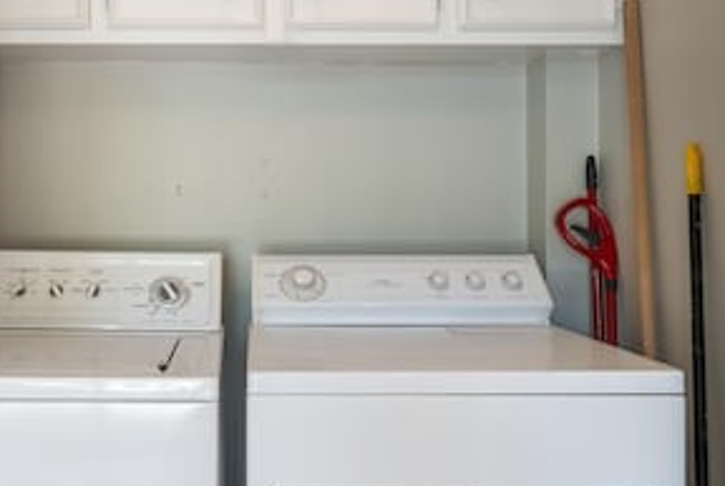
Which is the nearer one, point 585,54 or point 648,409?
point 648,409

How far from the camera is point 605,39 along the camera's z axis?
78.9 inches

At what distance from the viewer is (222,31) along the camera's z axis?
6.10 ft

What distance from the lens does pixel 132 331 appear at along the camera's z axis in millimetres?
1941

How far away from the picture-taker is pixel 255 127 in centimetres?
222

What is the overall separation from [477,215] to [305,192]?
19.1 inches

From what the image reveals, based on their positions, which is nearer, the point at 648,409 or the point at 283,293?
the point at 648,409

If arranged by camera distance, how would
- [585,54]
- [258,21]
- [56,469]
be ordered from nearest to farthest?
[56,469] → [258,21] → [585,54]

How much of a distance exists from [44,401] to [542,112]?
150cm

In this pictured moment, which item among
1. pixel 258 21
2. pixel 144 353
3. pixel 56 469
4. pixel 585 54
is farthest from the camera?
pixel 585 54

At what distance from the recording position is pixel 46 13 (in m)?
1.80

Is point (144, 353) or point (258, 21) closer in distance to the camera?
point (144, 353)

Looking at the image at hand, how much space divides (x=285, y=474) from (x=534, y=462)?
1.44 feet

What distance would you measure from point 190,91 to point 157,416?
1096 millimetres

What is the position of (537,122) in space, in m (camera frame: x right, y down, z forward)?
(0.46, -0.33, 2.27)

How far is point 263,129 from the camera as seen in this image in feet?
7.29

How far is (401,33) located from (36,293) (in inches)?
43.5

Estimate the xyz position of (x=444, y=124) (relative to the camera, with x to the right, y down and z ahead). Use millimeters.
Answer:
(218, -335, 2306)

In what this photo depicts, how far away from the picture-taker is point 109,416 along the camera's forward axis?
4.42 feet

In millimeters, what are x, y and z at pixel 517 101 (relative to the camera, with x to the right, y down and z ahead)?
(420, -398, 2330)

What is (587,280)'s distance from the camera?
2238 mm

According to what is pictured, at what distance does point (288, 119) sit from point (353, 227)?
0.35 m

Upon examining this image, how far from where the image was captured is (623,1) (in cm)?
198
